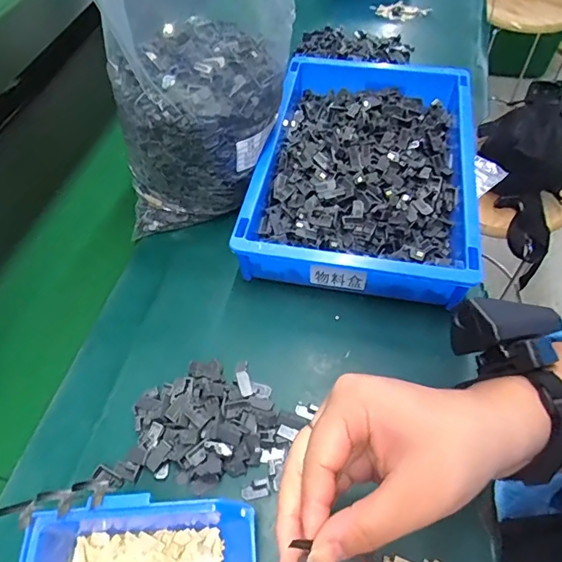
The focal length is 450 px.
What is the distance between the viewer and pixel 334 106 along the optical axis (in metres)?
0.526

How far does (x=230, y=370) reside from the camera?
0.386 meters

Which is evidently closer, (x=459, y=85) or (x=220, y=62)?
(x=220, y=62)

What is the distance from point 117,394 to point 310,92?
41.8 centimetres

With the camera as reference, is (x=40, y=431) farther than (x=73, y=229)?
No

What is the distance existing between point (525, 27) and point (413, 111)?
117.4 centimetres

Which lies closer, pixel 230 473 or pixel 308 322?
pixel 230 473

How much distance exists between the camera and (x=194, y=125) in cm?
36.7

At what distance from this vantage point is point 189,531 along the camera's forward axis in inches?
12.07

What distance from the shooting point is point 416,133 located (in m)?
0.497

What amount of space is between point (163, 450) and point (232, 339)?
110mm

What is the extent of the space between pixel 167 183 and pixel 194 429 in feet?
0.761

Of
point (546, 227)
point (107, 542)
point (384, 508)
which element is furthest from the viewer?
point (546, 227)

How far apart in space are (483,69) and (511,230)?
32.3cm

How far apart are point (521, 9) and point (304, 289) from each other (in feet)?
4.453

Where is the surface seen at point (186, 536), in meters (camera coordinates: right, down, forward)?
(-0.065, 0.174, 0.304)

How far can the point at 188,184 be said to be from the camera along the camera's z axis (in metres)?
0.432

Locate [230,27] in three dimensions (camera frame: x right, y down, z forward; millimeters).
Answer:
(-50, -251, 442)

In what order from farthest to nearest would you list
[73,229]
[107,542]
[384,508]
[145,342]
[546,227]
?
1. [546,227]
2. [73,229]
3. [145,342]
4. [107,542]
5. [384,508]

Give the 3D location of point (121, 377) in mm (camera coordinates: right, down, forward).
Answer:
(-140, 85, 393)

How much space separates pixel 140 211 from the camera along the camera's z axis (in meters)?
0.477

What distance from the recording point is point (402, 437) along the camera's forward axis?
20.5cm

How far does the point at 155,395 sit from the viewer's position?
1.209ft
